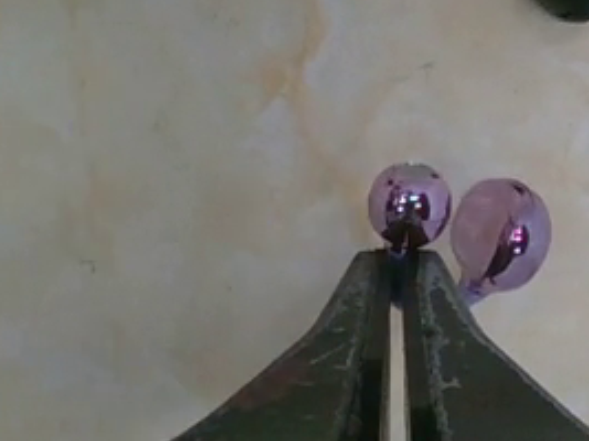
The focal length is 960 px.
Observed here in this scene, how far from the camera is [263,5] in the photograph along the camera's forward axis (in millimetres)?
158

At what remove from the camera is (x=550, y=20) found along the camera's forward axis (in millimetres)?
178

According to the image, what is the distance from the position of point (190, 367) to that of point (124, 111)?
48mm

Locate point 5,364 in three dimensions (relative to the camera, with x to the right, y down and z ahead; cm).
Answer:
(-4.5, 2.3, 16.2)

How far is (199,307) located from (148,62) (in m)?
0.04

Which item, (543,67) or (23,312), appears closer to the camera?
(23,312)

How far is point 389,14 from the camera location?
0.17 meters

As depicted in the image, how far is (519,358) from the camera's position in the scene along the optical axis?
202mm

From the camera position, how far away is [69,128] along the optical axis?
0.15 metres

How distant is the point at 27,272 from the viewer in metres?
0.16

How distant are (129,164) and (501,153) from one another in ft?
0.23

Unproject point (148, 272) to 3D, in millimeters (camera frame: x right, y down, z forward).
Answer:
(-24, 8, 166)

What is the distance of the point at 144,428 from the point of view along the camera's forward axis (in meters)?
0.17

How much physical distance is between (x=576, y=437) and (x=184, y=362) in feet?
0.34

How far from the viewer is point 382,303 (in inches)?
4.74

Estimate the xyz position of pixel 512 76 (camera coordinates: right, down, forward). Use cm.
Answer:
(4.2, -2.8, 18.0)

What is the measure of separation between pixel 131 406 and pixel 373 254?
0.183ft

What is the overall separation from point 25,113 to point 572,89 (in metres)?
0.10

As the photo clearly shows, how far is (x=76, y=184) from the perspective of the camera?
157 mm

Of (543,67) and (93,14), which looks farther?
(543,67)
